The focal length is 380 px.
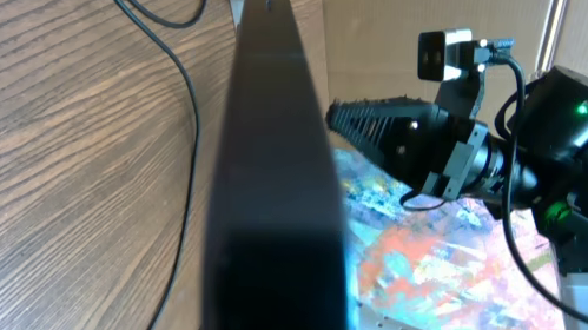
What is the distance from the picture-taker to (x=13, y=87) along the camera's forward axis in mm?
237

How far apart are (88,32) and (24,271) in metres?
0.183

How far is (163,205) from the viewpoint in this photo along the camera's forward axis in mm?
392

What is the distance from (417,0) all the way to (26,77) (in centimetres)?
74.0

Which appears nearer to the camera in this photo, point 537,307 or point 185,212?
point 185,212

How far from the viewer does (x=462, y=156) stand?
293mm

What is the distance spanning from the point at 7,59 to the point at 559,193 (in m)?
0.425

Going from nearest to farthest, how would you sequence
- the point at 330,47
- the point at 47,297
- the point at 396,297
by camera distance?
the point at 47,297
the point at 330,47
the point at 396,297

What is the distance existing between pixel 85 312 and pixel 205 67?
279 mm

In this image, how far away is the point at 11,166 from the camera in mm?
240

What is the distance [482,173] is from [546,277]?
91.6 cm

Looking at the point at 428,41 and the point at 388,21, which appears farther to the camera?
the point at 388,21

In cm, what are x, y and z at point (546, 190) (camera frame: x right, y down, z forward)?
(21.5, 2.2, 33.8)

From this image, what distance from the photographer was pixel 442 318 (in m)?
1.218

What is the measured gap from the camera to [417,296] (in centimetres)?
120.9

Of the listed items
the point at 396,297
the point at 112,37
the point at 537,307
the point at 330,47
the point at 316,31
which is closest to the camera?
the point at 112,37

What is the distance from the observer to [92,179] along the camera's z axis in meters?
0.304

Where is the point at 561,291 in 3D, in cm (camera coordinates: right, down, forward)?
(25.2, 12.0, 37.4)

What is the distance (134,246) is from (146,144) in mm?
99

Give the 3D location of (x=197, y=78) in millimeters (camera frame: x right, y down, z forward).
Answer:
(-110, -98, 427)

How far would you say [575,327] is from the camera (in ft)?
1.275

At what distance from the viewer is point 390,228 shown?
1122mm

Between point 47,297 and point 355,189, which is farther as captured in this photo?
point 355,189
